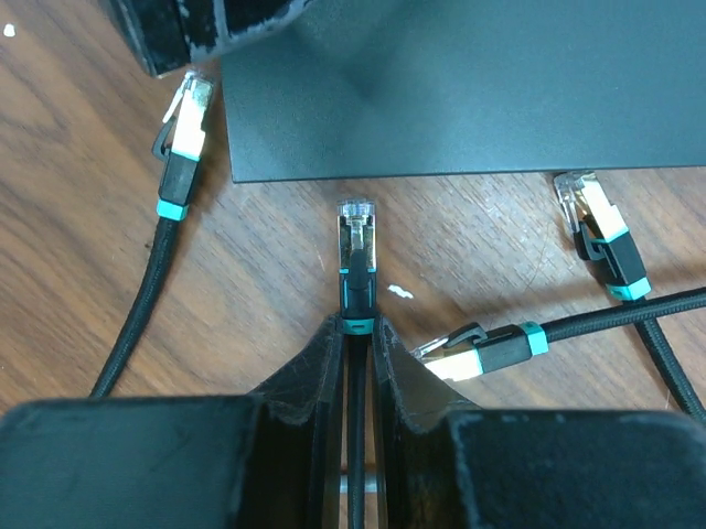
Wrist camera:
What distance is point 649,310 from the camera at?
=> 5.2 inches.
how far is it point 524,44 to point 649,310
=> 3.5 inches.
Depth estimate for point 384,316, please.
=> 5.9 inches.
